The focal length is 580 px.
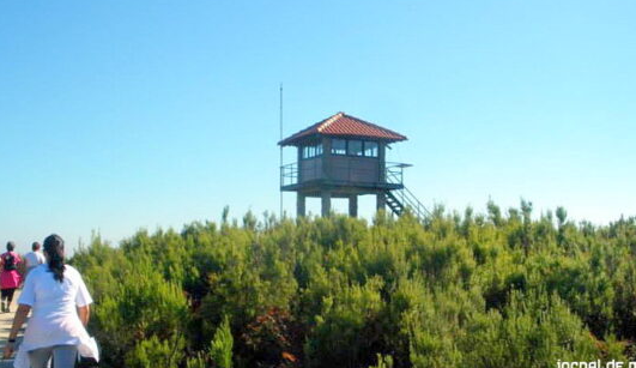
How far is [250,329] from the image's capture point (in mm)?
7250

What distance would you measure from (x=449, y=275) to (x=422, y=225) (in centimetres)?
345

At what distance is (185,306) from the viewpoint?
7773 mm

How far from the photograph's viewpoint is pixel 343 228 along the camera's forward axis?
11.3m

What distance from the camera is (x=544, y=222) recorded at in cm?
1076

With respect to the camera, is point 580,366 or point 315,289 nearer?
point 580,366

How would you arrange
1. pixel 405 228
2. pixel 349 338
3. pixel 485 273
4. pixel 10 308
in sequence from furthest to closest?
1. pixel 10 308
2. pixel 405 228
3. pixel 485 273
4. pixel 349 338

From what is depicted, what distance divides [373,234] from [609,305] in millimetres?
4219

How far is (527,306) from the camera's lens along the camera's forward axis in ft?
20.4

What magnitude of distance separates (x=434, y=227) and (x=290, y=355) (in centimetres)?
524

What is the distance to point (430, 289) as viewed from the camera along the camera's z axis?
7.31 metres

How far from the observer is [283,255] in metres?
8.85

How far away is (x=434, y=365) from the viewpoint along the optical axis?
5024 millimetres

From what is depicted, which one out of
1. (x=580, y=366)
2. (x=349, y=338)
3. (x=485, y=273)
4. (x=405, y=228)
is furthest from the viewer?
(x=405, y=228)

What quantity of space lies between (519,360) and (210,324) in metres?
4.15

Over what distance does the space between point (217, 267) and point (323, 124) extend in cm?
2025

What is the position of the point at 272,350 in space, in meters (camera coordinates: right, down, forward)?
(-0.54, 1.97, 6.90)

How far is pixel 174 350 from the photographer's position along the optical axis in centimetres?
709

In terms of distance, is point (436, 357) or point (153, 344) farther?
point (153, 344)

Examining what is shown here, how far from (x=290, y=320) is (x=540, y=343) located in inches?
127

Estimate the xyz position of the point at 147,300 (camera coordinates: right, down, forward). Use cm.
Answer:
(-223, 153, 772)

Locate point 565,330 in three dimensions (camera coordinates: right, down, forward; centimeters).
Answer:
(224, 132, 520)

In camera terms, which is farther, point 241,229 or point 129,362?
point 241,229
